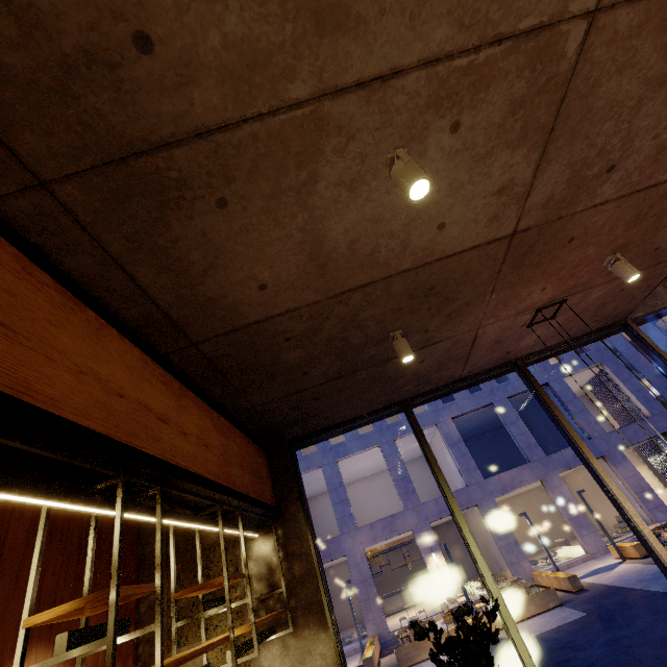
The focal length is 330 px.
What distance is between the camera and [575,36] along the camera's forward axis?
6.09 ft

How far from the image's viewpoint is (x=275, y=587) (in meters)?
4.29

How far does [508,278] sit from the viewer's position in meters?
3.56

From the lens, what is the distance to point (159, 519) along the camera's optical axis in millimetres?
2268

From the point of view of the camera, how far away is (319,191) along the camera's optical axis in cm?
211

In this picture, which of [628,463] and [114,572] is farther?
[628,463]

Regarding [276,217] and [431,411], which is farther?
[431,411]

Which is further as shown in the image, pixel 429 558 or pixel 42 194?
pixel 429 558

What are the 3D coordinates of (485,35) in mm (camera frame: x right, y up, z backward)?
(781, 1533, -1718)

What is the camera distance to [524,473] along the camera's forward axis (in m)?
19.5

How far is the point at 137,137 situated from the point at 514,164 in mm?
2406

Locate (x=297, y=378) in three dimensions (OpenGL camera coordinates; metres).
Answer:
(-0.42, -0.53, -3.87)

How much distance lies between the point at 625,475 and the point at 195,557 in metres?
23.6

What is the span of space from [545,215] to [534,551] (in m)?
29.4

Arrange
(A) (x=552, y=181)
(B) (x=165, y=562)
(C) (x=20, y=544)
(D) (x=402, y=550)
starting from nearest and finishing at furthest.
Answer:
1. (A) (x=552, y=181)
2. (C) (x=20, y=544)
3. (B) (x=165, y=562)
4. (D) (x=402, y=550)

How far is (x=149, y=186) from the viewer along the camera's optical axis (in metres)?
1.79

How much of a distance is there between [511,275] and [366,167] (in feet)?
7.42

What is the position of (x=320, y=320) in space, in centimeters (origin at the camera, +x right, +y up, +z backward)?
(-12, 12, -315)

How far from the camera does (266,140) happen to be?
1789 millimetres

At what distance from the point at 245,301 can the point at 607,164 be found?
3113mm

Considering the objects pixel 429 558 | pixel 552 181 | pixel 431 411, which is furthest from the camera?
pixel 431 411

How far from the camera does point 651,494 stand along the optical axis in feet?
59.2

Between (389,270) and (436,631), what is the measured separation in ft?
12.8
